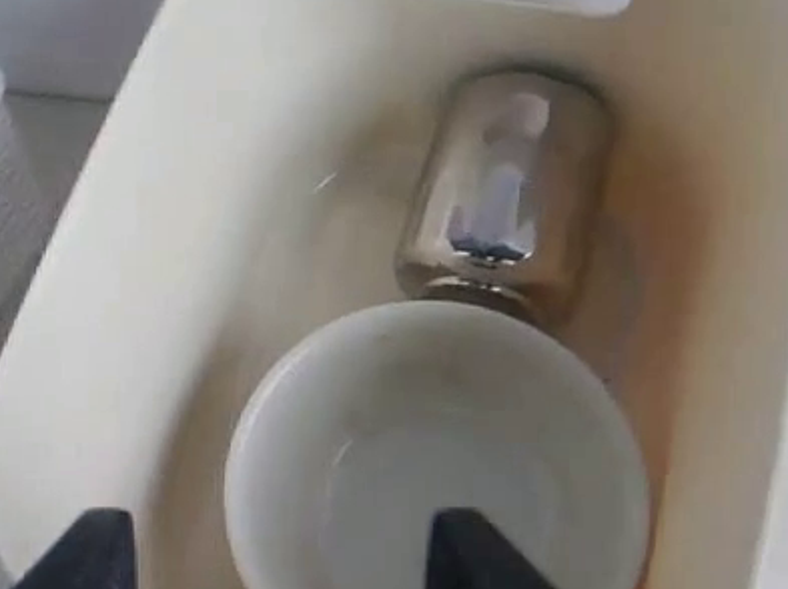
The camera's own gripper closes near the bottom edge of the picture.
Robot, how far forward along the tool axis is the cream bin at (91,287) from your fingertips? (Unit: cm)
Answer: 15.7 cm.
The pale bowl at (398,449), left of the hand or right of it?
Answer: Right.
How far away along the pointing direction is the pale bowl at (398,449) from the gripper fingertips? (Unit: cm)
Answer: 21.2 cm.
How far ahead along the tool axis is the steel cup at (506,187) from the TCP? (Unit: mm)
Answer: 233 mm.
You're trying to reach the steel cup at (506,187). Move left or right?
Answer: Right.
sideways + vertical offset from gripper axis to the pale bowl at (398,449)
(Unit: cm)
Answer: Right: 4.4 cm, down: 9.8 cm.
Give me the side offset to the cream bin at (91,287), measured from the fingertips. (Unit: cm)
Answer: Left: 5.1 cm.
